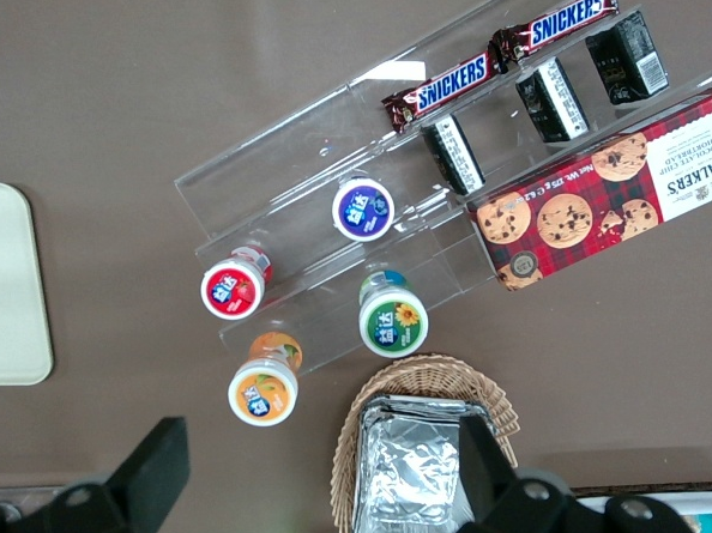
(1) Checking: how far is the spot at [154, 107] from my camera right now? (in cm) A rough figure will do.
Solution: approximately 55 cm
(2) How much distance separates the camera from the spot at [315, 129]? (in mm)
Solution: approximately 556 mm
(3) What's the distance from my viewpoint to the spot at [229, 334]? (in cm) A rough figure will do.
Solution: approximately 53 cm
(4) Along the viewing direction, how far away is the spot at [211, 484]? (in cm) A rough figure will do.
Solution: approximately 66 cm
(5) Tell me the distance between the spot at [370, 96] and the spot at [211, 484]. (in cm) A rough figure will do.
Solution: approximately 55 cm
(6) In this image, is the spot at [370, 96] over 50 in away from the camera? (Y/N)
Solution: N
